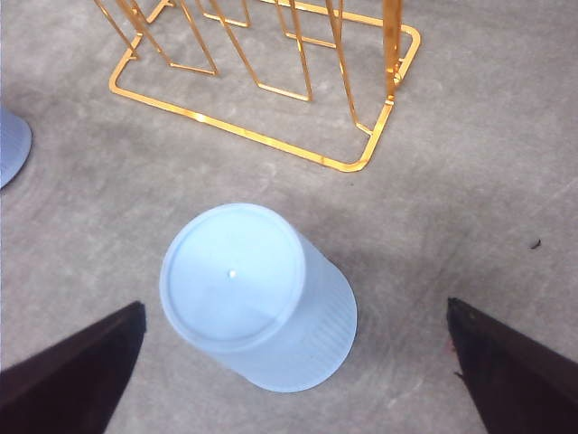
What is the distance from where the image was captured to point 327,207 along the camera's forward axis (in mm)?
271

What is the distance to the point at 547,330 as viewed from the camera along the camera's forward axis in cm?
22.3

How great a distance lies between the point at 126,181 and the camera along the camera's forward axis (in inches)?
12.03

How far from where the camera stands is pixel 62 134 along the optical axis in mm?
333

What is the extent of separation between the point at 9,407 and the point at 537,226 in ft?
0.86

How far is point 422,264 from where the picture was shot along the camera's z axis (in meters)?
0.25

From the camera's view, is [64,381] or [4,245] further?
[4,245]

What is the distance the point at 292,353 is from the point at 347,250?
10.3cm

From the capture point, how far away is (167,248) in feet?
0.92

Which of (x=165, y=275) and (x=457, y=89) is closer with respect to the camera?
(x=165, y=275)

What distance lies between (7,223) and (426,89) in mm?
326

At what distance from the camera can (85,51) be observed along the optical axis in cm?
36.5

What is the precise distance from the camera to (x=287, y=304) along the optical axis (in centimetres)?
14.2

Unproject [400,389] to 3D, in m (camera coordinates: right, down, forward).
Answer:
(0.057, 0.095, 0.224)

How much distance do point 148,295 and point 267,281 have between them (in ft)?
0.50

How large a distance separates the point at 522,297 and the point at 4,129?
37.8 cm

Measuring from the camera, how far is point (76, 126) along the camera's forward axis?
334mm

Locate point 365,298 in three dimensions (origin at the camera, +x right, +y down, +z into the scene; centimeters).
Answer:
(4.1, 5.0, 24.6)

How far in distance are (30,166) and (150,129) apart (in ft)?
0.34

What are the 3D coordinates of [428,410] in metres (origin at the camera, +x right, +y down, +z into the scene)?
(0.070, 0.103, 0.219)

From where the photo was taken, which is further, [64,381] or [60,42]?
[60,42]

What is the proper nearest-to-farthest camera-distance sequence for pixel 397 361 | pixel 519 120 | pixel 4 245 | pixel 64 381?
pixel 64 381 → pixel 397 361 → pixel 519 120 → pixel 4 245

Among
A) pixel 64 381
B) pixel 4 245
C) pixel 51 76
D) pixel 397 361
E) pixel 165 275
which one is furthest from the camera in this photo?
pixel 51 76
